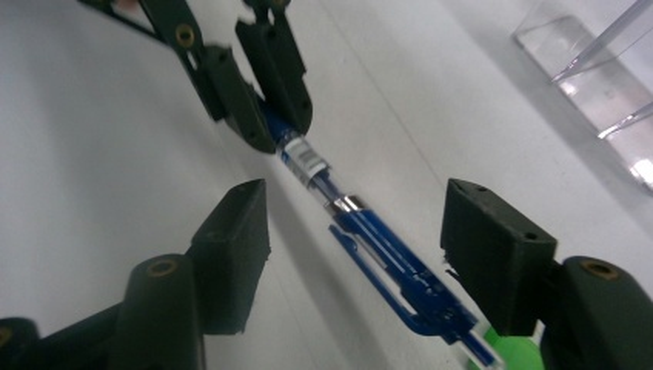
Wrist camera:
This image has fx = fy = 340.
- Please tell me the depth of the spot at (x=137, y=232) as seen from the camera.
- 14.6 centimetres
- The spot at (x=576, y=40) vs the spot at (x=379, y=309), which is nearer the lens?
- the spot at (x=379, y=309)
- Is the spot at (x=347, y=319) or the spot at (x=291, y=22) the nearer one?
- the spot at (x=347, y=319)
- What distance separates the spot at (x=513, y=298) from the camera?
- 6.7 centimetres
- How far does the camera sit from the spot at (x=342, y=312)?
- 14.1 centimetres
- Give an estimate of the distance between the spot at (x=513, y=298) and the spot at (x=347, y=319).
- 8.6 centimetres
